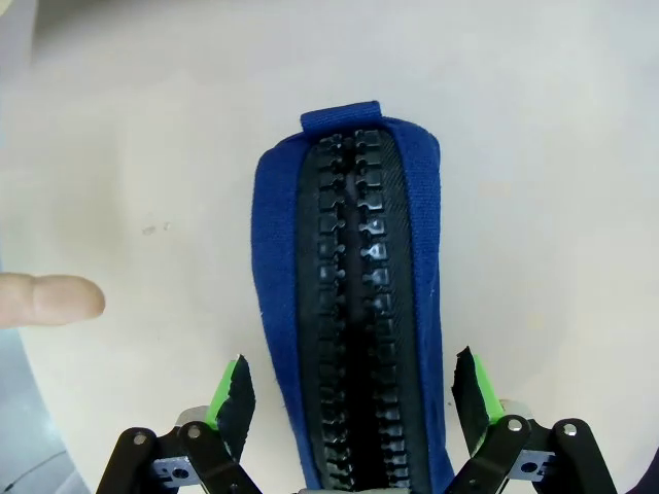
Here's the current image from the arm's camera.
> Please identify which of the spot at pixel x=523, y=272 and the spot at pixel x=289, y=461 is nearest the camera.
the spot at pixel x=523, y=272
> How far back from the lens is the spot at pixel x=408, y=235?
approx. 11.5 cm
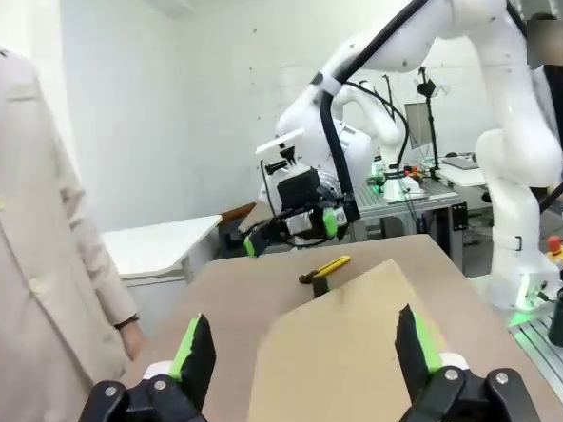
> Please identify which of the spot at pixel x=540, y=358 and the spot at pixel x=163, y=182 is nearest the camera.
the spot at pixel x=540, y=358
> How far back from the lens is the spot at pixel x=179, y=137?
approx. 301.6 cm
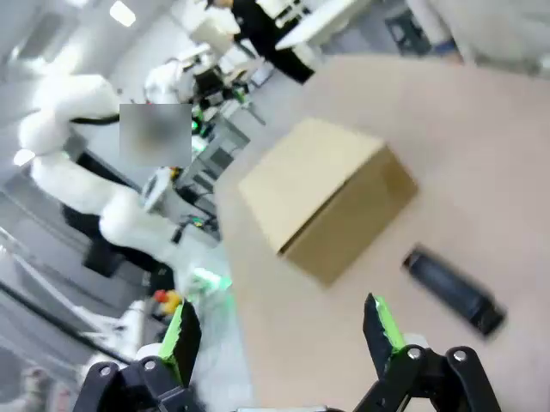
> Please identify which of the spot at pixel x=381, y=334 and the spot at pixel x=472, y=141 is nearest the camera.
the spot at pixel x=381, y=334
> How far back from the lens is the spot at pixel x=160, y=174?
approx. 268.2 cm
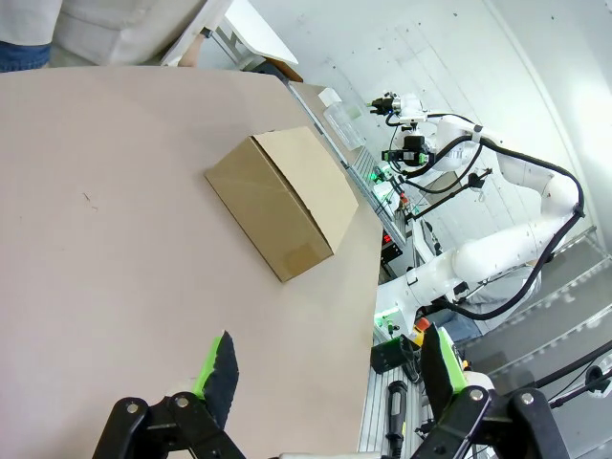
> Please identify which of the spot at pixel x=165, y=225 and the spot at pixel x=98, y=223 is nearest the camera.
the spot at pixel x=98, y=223
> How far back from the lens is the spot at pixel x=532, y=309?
approx. 303.0 cm
